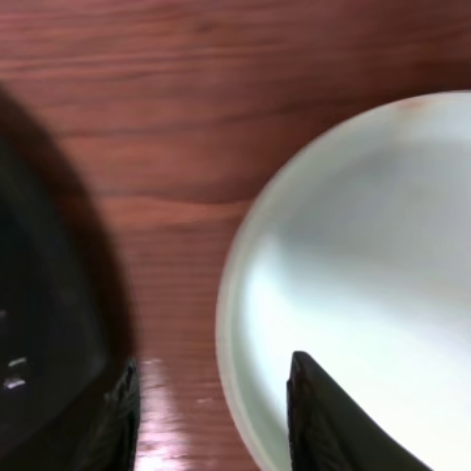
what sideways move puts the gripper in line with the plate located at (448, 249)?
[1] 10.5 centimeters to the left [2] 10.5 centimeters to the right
[2] 10.5 centimeters to the right

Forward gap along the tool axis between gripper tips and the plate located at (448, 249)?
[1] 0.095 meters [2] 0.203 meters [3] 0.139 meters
[1] 0.095 meters

